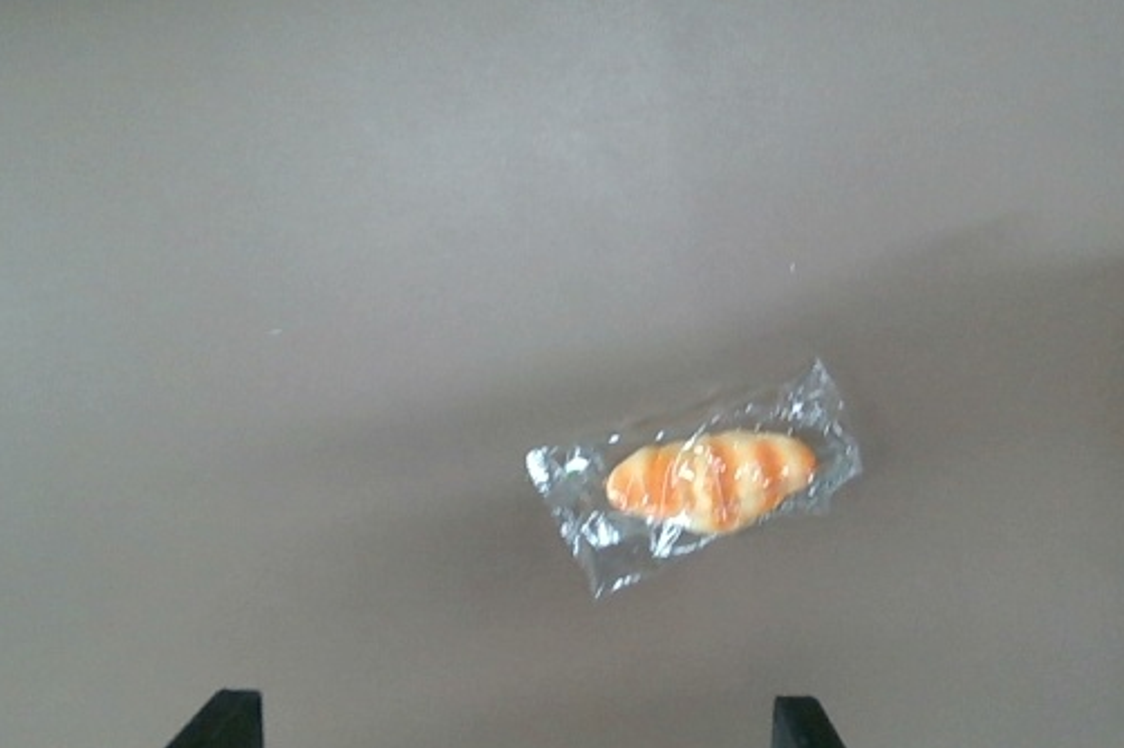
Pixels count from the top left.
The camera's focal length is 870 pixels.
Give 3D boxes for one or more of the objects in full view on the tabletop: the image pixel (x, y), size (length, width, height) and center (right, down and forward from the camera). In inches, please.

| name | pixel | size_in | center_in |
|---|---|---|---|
| plastic wrapped bread | [634, 500] | [8.2, 4.1, 1.2] | [3.6, 2.8, 22.4] |

